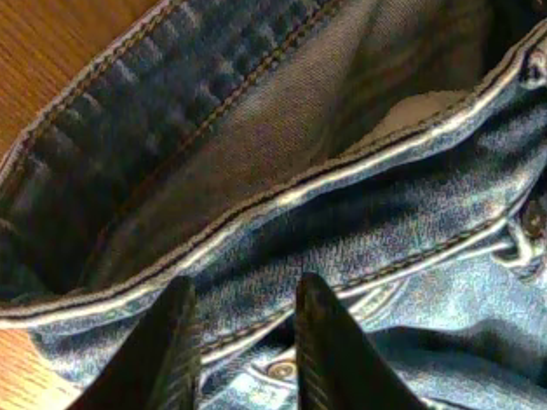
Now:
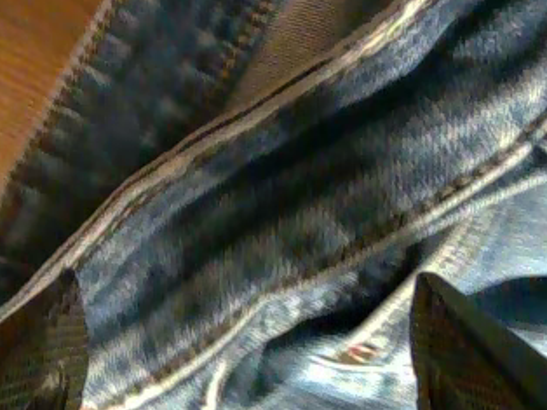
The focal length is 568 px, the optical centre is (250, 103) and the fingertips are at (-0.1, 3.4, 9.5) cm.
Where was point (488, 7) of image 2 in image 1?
[505, 115]
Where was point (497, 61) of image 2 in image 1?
[502, 155]
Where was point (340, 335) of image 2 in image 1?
[278, 350]
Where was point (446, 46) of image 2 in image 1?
[475, 135]
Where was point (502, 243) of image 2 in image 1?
[407, 294]
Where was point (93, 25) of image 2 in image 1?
[137, 25]
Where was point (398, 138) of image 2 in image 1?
[436, 194]
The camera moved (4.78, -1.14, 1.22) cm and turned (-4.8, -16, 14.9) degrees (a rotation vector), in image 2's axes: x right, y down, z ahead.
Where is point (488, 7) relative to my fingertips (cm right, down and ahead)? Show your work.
Same point in image 1: (505, 115)
Lens distortion: small
Corrected for the turn = (505, 115) rotated by (4.8, 16, -14.9) degrees = (717, -37)
Disparity in x = 717 − 488 = 229 px
Pixels from centre = 717 − 250 = 467 px
Depth = (focal length × move right − pixels from centre × move ahead) ÷ disparity = (568 × 4.78 − 467 × 1.22) ÷ 229 = (2715.04 − 569.74) ÷ 229 = 2145.3 ÷ 229 = 9.4 cm
Right of the camera = (x − centre x) × depth ÷ focal length = (488 − 250) × 9.4 ÷ 568 = 3.9 cm
Down from the camera = (y − centre y) × depth ÷ focal length = (7 − 103) × 9.4 ÷ 568 = -1.6 cm
Offset = (right, down, depth) − fingertips = (3.9, -1.6, 9.4) − (-0.1, 3.4, 9.5) = (4.0, -5.0, -0.1) cm
Would the fingertips close on that exact spot? no
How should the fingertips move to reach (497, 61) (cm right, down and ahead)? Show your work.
Same point in image 1: (502, 155)
Lens distortion: small
Corrected for the turn = (502, 155) rotated by (4.8, 16, -14.9) degrees = (723, 10)
Disparity in x = 723 − 497 = 226 px
Pixels from centre = 723 − 250 = 473 px
Depth = (focal length × move right − pixels from centre × move ahead) ÷ disparity = (568 × 4.78 − 473 × 1.22) ÷ 226 = (2715.04 − 577.06) ÷ 226 = 2137.98 ÷ 226 = 9.5 cm
Right of the camera = (x − centre x) × depth ÷ focal length = (497 − 250) × 9.5 ÷ 568 = 4.1 cm
Down from the camera = (y − centre y) × depth ÷ focal length = (61 − 103) × 9.5 ÷ 568 = -0.7 cm
Offset = (right, down, depth) − fingertips = (4.1, -0.7, 9.5) − (-0.1, 3.4, 9.5) = (4.2, -4.1, 0.0) cm
Would the fingertips close on that exact spot? no
